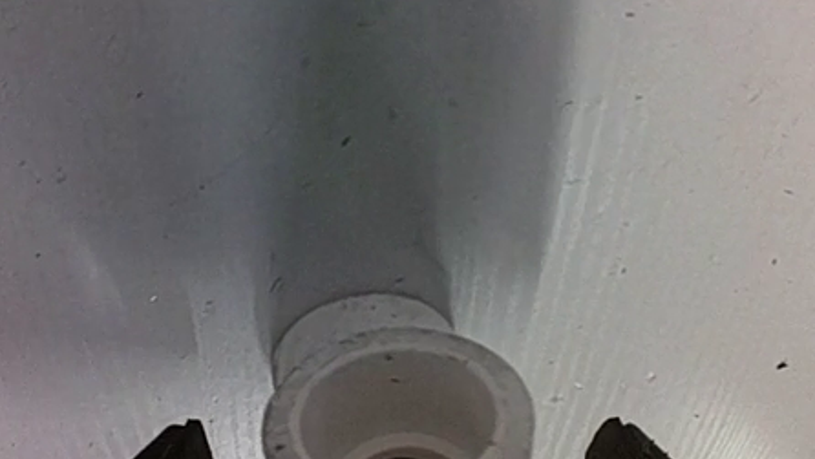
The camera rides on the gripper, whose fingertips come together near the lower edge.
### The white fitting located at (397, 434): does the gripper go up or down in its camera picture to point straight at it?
For the jaws to point directly at the white fitting located at (397, 434), the camera frame direction is up.

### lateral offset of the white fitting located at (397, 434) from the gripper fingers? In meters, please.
The sideways correction needed to align the end effector with the white fitting located at (397, 434) is 0.002 m left.

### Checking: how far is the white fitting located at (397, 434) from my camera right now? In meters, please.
In camera coordinates, the white fitting located at (397, 434) has a depth of 0.082 m.

